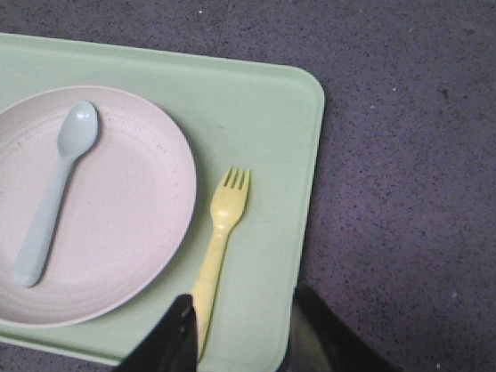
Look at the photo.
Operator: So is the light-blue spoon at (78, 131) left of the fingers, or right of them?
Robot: left
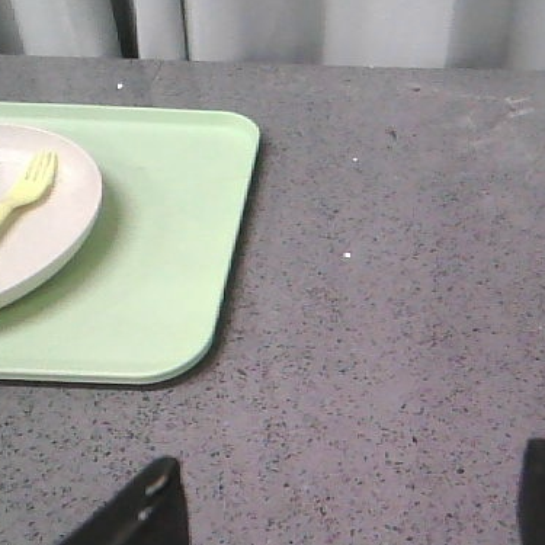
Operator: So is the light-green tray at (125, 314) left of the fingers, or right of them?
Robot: left
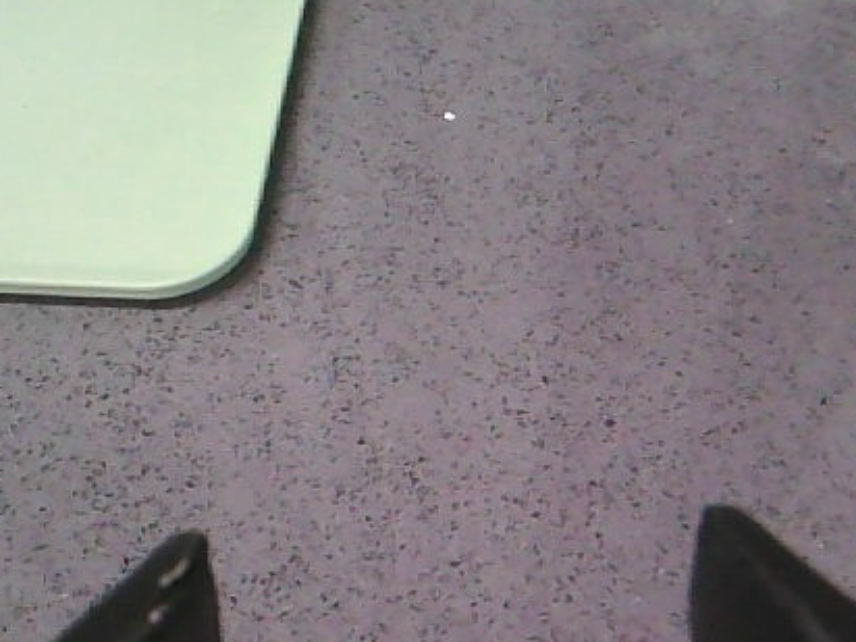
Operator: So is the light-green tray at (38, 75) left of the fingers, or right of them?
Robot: left
